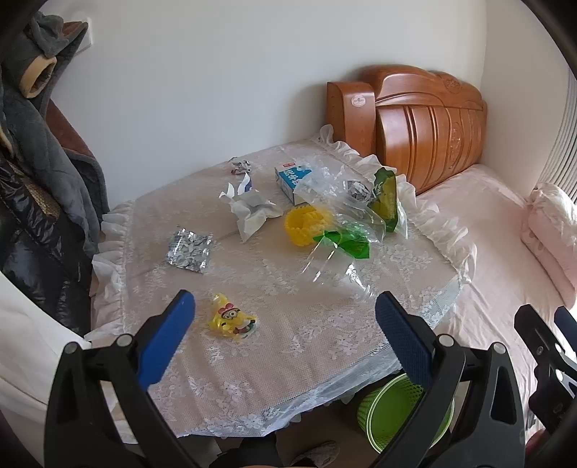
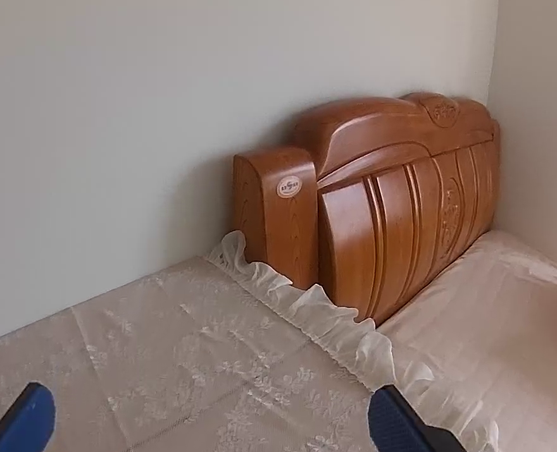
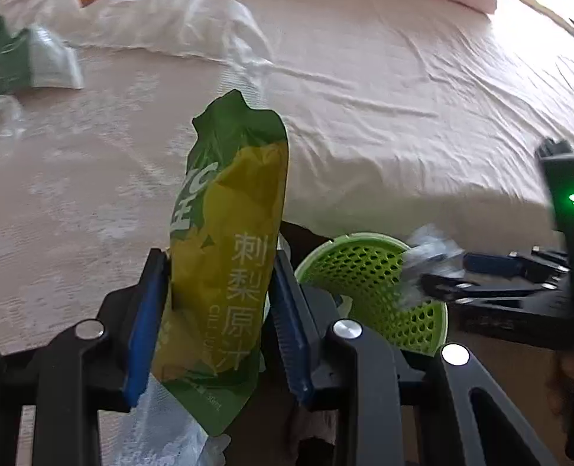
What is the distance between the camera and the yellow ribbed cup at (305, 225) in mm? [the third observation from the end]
About 344mm
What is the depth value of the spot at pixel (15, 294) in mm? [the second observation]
About 489mm
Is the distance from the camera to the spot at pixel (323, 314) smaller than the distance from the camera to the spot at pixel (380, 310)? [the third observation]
Yes
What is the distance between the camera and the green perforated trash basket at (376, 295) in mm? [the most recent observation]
About 711mm
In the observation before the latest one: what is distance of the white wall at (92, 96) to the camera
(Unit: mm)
About 489mm
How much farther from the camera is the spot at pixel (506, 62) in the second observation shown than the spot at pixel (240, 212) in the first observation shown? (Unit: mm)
1083mm
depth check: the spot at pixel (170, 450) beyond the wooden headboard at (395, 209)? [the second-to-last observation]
No
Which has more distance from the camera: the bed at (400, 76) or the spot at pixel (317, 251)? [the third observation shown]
The bed at (400, 76)
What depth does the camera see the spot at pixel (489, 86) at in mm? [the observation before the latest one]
About 1573mm
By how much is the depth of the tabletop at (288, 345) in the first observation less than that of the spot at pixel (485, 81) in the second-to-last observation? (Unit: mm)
1238mm
